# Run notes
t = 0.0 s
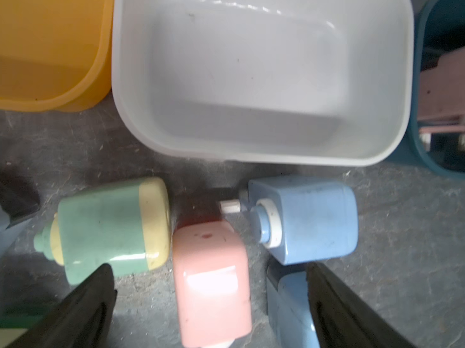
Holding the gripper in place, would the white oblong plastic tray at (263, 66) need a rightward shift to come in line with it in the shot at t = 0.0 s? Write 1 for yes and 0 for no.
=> 0
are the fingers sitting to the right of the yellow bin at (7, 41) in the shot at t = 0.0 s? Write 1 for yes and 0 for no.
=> 1
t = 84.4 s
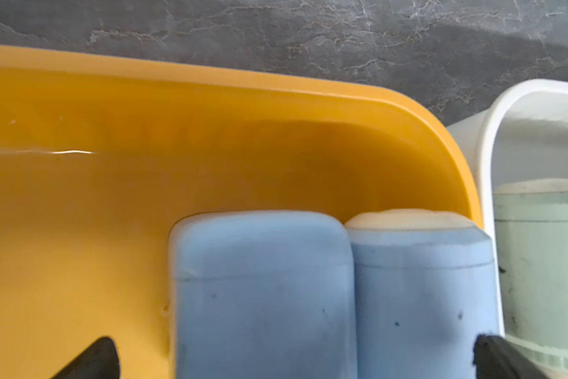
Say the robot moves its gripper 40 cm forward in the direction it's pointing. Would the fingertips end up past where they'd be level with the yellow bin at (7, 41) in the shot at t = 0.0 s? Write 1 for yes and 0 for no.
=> 1
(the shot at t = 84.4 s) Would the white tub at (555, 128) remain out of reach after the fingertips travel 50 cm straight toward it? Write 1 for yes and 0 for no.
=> 0
